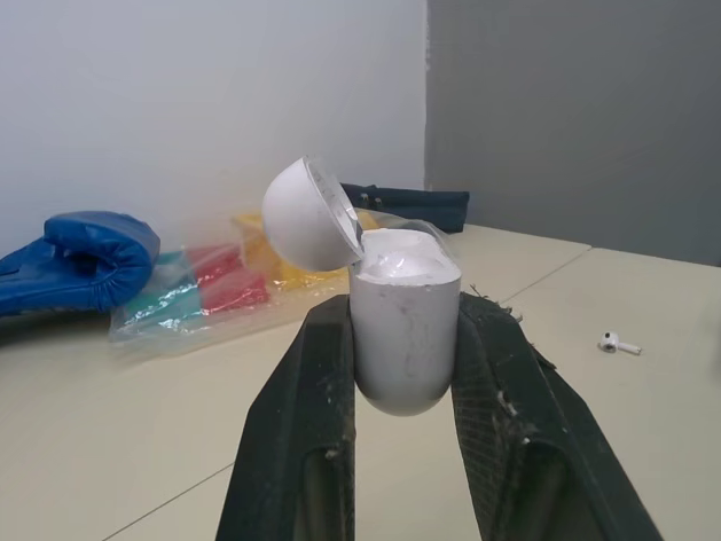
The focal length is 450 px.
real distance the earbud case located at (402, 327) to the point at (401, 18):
0.897 m
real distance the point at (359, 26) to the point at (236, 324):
0.597 m
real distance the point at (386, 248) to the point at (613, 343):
0.363 m
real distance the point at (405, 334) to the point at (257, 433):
0.030 m
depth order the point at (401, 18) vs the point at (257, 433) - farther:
the point at (401, 18)
